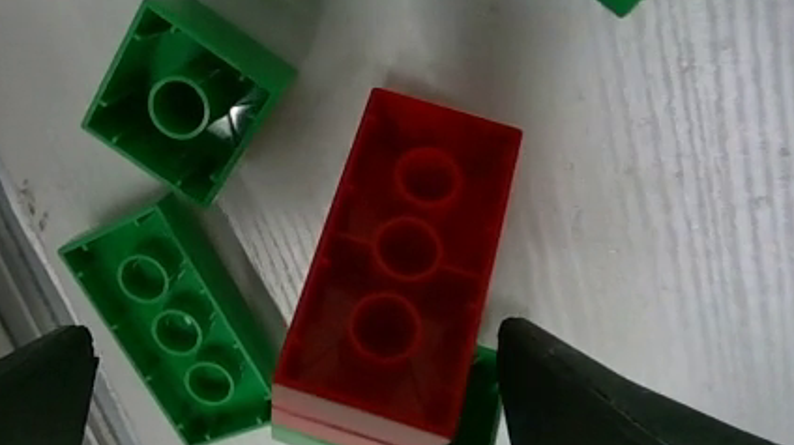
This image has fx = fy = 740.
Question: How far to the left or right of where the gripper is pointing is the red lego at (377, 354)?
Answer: Right: 1.5cm.

